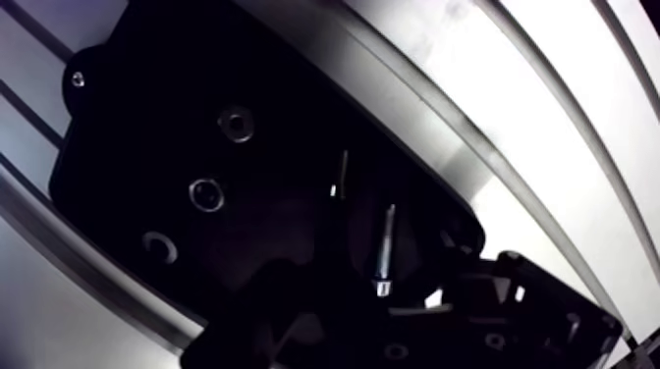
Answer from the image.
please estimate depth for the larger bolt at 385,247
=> The larger bolt at 385,247 sits about 182 millimetres away.
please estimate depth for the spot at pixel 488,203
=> The spot at pixel 488,203 sits about 181 millimetres away.
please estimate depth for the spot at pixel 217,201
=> The spot at pixel 217,201 sits about 177 millimetres away.
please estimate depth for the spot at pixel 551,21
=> The spot at pixel 551,21 sits about 137 millimetres away.
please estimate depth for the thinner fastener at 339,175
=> The thinner fastener at 339,175 sits about 170 millimetres away.
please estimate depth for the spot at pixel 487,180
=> The spot at pixel 487,180 sits about 175 millimetres away.
